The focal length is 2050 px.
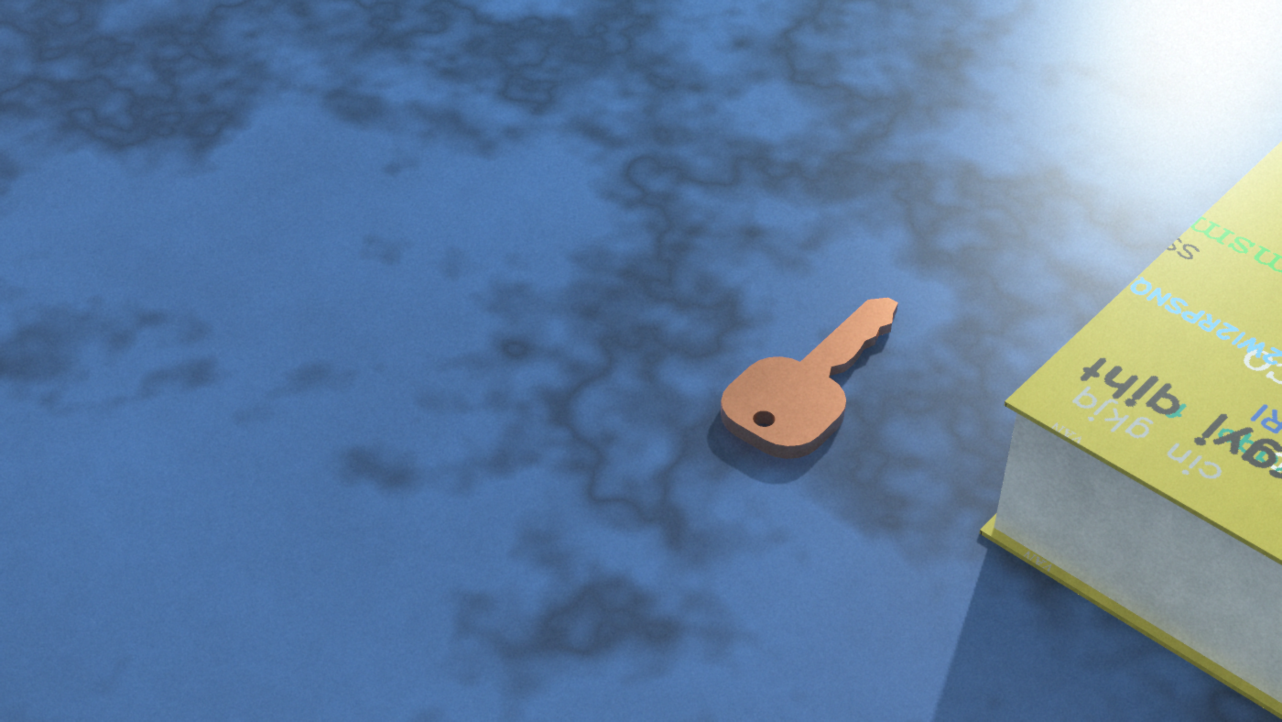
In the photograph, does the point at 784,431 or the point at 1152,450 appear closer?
the point at 1152,450

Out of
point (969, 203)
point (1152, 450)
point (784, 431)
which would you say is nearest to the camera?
point (1152, 450)

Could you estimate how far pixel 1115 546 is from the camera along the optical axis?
33.3 cm

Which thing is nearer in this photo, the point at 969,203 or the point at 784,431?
the point at 784,431

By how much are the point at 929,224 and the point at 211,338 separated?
0.142m

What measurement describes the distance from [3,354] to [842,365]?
0.156 m

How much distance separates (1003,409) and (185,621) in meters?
0.149

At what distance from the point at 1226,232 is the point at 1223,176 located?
6.6 cm

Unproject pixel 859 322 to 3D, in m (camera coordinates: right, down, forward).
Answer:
(0.041, -0.007, 0.385)

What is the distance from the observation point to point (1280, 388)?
1.088 ft

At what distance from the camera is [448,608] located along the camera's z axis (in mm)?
339

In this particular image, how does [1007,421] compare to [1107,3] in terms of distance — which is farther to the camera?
[1107,3]

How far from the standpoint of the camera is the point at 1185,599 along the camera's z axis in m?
0.328

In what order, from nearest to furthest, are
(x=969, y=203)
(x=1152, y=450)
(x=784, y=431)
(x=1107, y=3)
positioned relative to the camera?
1. (x=1152, y=450)
2. (x=784, y=431)
3. (x=969, y=203)
4. (x=1107, y=3)

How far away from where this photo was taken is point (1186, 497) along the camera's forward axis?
12.39 inches

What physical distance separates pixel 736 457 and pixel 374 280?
0.271ft

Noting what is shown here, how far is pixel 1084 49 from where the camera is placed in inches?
17.82

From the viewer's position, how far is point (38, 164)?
1.378 ft

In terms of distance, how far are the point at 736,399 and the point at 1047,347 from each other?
0.202ft

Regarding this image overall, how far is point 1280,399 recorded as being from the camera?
0.330 metres

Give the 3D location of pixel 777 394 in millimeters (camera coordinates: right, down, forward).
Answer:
(25, 6, 370)

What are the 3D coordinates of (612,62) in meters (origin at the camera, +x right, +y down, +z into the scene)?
(-0.006, -0.065, 0.447)

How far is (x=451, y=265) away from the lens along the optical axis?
0.399 meters
